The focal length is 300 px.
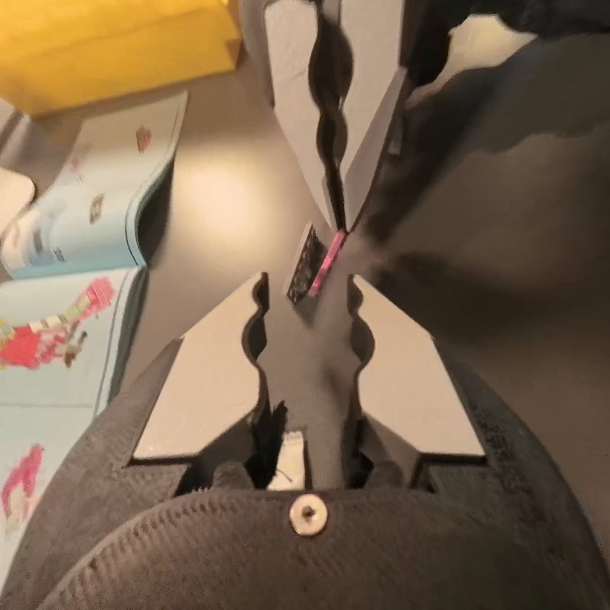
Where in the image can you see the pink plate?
(329,264)

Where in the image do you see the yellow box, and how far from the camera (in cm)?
[81,21], 25.8 cm

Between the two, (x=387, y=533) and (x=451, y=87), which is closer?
(x=387, y=533)

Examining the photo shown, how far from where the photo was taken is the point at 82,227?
23.1 cm

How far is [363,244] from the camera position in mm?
187

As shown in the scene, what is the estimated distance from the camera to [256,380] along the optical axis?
0.080 m

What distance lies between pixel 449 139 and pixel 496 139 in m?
0.028

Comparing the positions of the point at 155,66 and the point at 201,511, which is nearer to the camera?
the point at 201,511

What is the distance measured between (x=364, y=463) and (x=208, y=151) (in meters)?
0.258

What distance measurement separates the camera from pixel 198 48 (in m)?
0.274

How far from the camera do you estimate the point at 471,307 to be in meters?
0.156

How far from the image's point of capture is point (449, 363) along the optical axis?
0.084 meters

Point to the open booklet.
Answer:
(48,317)

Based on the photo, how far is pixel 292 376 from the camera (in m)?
0.168

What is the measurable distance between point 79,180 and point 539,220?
0.364 metres

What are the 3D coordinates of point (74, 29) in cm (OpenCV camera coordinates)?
(-19.3, -23.2, 26.4)

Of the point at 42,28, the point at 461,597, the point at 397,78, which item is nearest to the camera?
the point at 461,597

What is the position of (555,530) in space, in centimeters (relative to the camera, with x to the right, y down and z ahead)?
(4.3, 3.9, 5.0)

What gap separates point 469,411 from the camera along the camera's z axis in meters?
0.071

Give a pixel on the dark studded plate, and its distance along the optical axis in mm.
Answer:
(304, 264), 181 mm

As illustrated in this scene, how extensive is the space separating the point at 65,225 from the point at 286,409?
0.222 m
